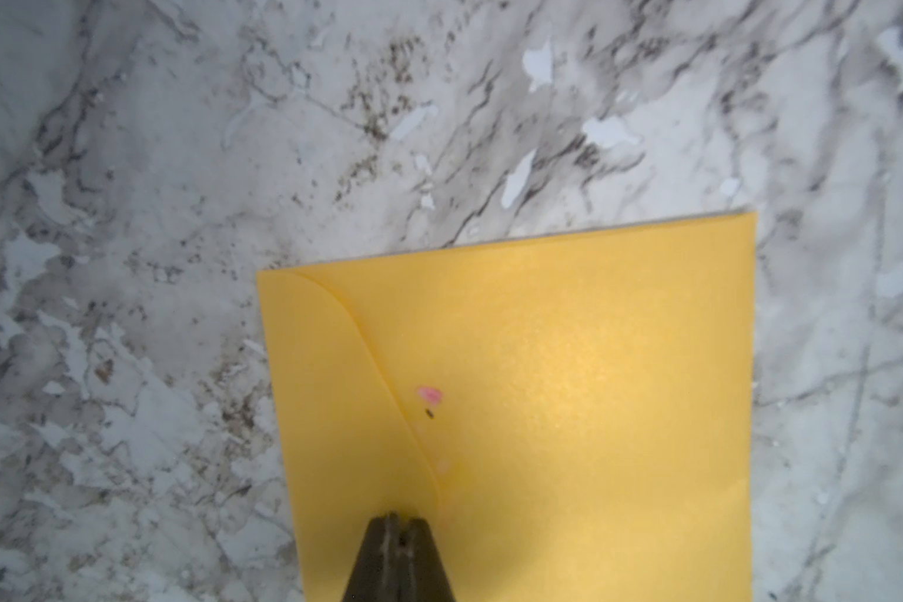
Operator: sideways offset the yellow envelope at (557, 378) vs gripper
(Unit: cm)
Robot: 3.6 centimeters to the right
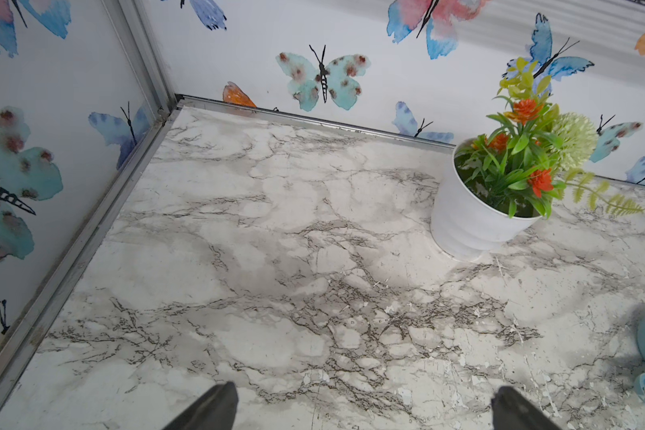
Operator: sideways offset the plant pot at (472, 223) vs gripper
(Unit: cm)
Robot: 13.2 centimeters to the right
